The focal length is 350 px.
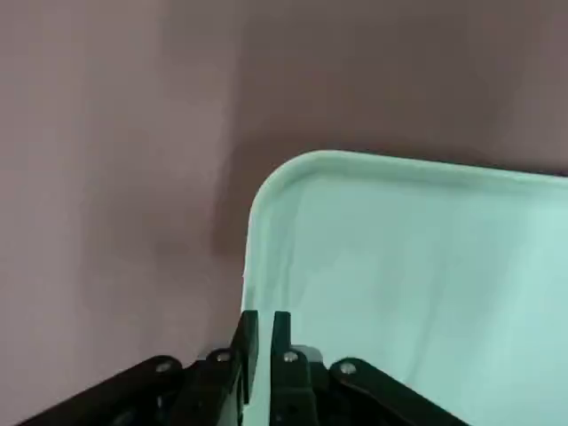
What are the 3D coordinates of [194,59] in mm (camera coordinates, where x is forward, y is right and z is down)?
(149, -39, -69)

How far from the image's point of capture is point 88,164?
0.16 m

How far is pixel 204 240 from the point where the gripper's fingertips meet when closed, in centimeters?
5.2

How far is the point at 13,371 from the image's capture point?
0.595ft

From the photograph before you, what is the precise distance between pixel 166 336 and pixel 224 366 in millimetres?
89

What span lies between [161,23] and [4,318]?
0.16 meters

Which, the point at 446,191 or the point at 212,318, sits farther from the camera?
the point at 212,318

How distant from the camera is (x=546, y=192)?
0.14 meters

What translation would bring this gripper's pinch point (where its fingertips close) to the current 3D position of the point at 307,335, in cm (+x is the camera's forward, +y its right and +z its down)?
(0.5, 1.9, 0.5)

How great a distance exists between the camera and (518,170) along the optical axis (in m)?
0.15

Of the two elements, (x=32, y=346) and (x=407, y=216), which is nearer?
(x=407, y=216)

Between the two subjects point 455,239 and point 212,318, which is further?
point 212,318

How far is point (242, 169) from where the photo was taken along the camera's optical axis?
0.16 m

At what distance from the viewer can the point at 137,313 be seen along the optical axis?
17.6cm

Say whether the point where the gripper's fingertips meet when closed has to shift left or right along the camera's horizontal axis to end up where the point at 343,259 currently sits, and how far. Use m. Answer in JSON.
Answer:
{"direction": "right", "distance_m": 0.034}

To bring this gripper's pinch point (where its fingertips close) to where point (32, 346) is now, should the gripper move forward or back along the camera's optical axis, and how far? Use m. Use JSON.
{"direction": "forward", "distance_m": 0.022}

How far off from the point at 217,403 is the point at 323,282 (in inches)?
3.14

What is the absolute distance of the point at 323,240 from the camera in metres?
0.15

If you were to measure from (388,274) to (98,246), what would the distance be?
138 millimetres

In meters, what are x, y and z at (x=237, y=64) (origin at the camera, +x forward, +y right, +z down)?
(0.150, -0.021, -0.067)

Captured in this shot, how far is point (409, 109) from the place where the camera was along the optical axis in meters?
0.16

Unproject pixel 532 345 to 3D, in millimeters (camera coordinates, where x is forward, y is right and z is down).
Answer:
(161, 116, 60)

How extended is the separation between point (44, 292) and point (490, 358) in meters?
0.22

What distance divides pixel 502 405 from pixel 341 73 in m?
0.18

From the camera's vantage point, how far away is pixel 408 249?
0.493ft
